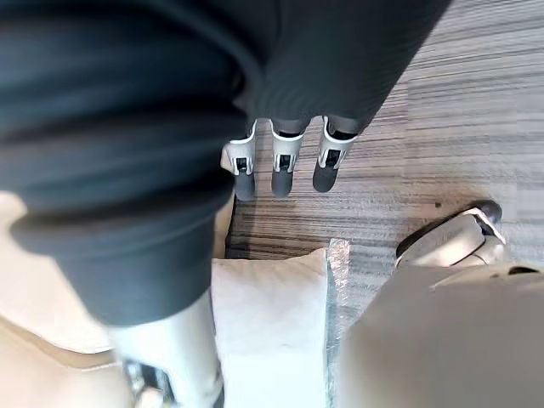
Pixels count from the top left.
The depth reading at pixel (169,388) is 2.7 inches.
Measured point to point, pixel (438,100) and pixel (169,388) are 25.3 inches apart.
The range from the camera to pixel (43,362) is 14.4 inches.
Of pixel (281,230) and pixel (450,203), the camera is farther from pixel (281,230).
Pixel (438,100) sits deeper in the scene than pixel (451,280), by 11.8 inches.
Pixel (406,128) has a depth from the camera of 21.0 inches.
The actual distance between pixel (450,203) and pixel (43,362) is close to 28.6 inches.
